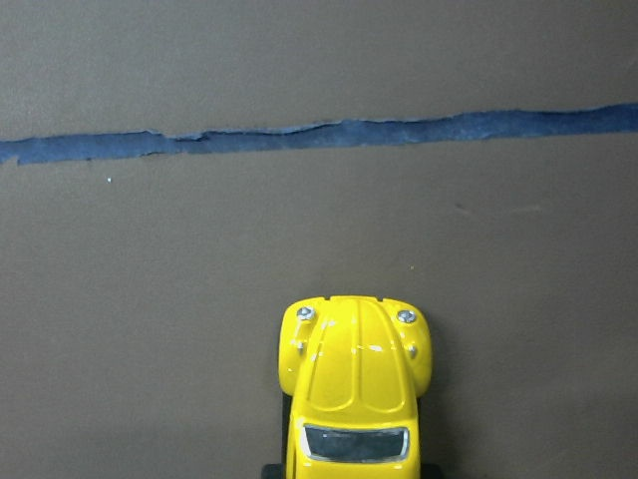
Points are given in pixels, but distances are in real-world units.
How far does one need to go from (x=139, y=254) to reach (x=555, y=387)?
151 millimetres

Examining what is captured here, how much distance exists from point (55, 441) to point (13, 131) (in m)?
0.113

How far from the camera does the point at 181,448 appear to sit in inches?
6.45

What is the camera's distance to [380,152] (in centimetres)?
16.0

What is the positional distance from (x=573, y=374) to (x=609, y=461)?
0.105 feet

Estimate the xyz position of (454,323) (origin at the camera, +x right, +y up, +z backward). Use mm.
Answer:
(46, -28, -159)

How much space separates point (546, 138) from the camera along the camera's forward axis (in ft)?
0.515

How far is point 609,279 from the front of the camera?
0.156 meters

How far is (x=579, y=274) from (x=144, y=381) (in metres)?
0.155

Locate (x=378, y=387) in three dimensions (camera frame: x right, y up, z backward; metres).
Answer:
(0.015, -0.037, -0.120)

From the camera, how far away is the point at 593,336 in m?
0.156

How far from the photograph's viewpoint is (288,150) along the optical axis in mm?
161

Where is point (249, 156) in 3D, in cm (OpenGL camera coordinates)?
(-2.4, 3.0, -16.2)

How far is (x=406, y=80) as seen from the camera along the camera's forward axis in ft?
0.522

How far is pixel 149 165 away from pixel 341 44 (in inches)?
3.12

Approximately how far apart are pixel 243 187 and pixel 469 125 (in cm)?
8.0

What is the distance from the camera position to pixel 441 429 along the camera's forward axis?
0.159 meters

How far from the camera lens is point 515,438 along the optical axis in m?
0.158
